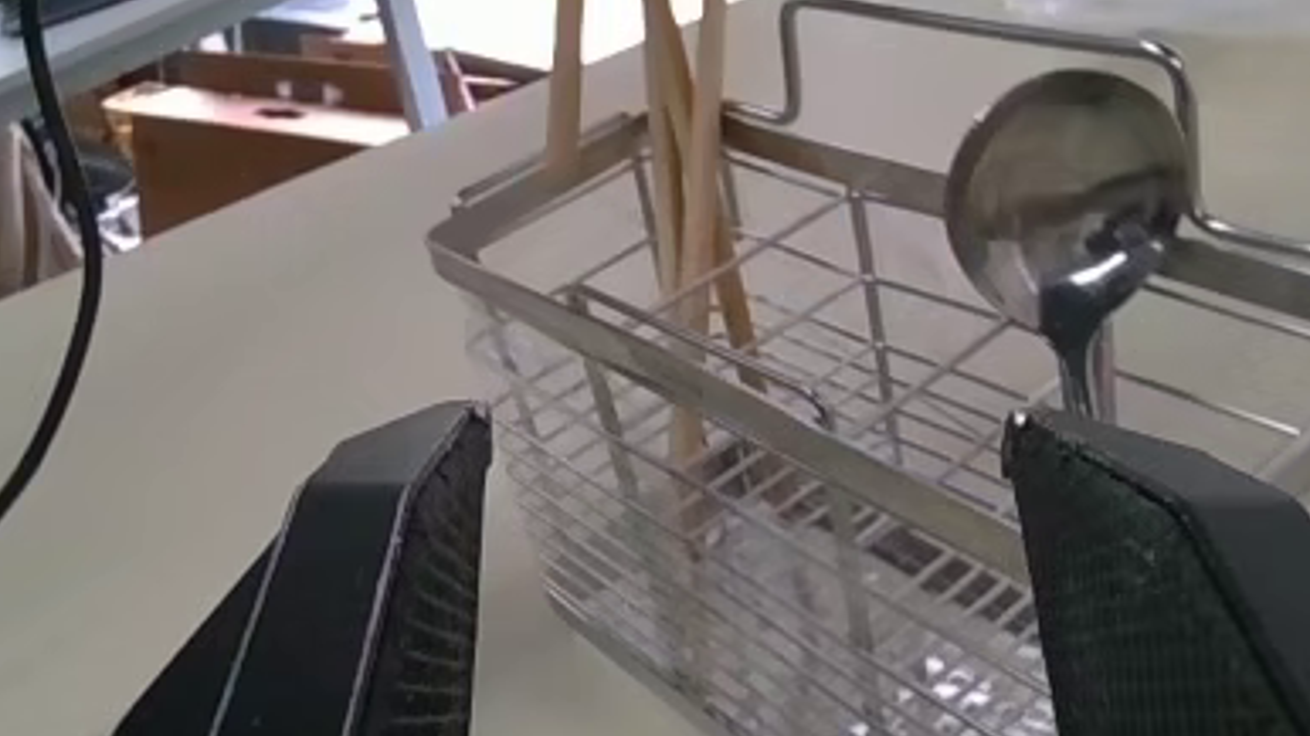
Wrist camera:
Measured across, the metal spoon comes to 1.7 inches.
